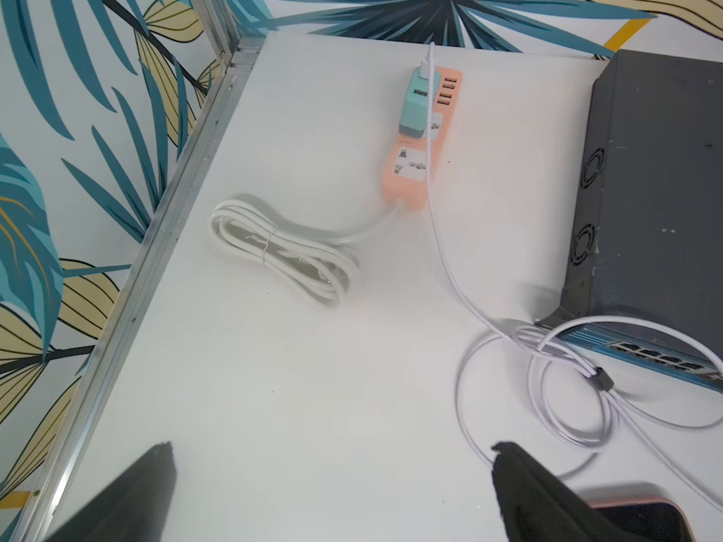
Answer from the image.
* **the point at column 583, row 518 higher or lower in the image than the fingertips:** lower
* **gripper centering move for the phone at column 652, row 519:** 233mm right / 172mm down
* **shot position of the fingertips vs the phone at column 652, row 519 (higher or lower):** higher
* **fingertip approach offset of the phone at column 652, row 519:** 74mm
